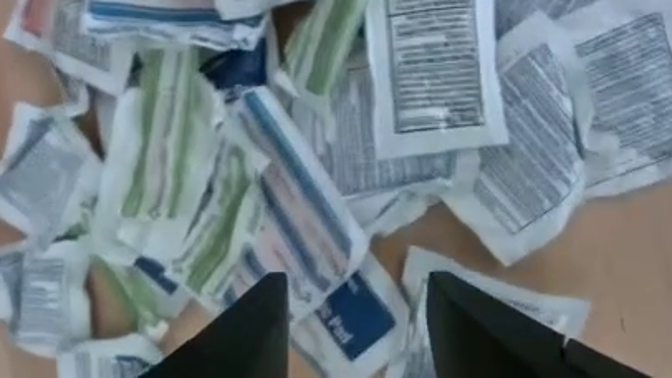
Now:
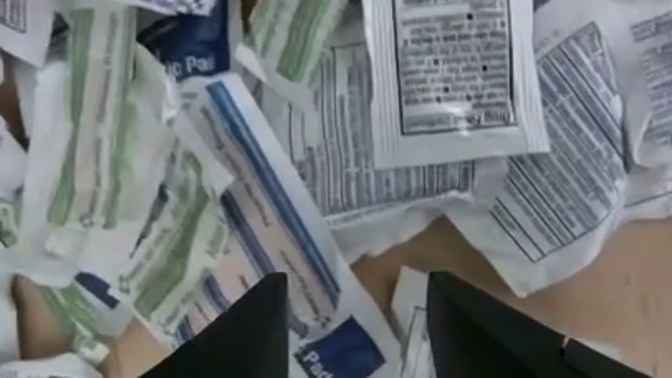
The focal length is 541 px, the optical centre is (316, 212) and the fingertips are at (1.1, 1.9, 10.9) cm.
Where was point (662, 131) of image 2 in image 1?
[609, 126]
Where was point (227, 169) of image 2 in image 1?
[263, 155]
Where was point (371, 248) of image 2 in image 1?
[382, 227]
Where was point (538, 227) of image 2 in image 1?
[514, 205]
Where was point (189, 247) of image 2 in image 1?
[232, 228]
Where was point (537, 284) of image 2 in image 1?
[518, 253]
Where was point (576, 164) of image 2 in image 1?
[540, 152]
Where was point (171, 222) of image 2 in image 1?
[217, 210]
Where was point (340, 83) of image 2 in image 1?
[352, 96]
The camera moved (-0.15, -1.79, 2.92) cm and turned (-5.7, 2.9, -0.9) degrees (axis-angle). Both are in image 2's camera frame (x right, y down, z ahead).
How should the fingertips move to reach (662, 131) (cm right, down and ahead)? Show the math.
Match in image 1: (609, 126)
Lens distortion: small
Without the rotation = (609, 126) rotated by (5.7, -2.9, 0.9) degrees = (582, 77)
Disparity in x = 582 - 662 = -80 px
Pixels from centre = 582 - 316 = 266 px
Depth = (focal length * move right - pixels from centre * move ahead) / disparity = (541 * (-0.15) - 266 * 2.92) / (-80) = (-81.15 - 776.72) / (-80) = -857.87 / (-80) = 10.7 cm
Right of the camera = (x - centre x) * depth / focal length = (662 - 316) * 10.7 / 541 = 6.8 cm
Down from the camera = (y - centre y) * depth / focal length = (131 - 212) * 10.7 / 541 = -1.6 cm
From the fingertips = (right, down, depth) - fingertips = (6.8, -1.6, 10.7) - (1.1, 1.9, 10.9) = (5.7, -3.5, -0.2) cm
Would the fingertips close on that exact spot? no
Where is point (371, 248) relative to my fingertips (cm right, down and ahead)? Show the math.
Match in image 1: (382, 227)
Lens distortion: small
Without the rotation = (382, 227) rotated by (5.7, -2.9, 0.9) degrees = (355, 174)
Disparity in y = 174 - 248 = -74 px
Pixels from centre = 174 - 212 = -38 px
Depth = (focal length * move down - pixels from centre * move ahead) / disparity = (541 * (-1.79) - (-38) * 2.92) / (-74) = (-968.39 - (-110.96)) / (-74) = -857.43 / (-74) = 11.6 cm
Right of the camera = (x - centre x) * depth / focal length = (371 - 316) * 11.6 / 541 = 1.2 cm
Down from the camera = (y - centre y) * depth / focal length = (248 - 212) * 11.6 / 541 = 0.8 cm
From the fingertips = (right, down, depth) - fingertips = (1.2, 0.8, 11.6) - (1.1, 1.9, 10.9) = (0.1, -1.1, 0.7) cm
Would the fingertips close on that exact spot? maybe
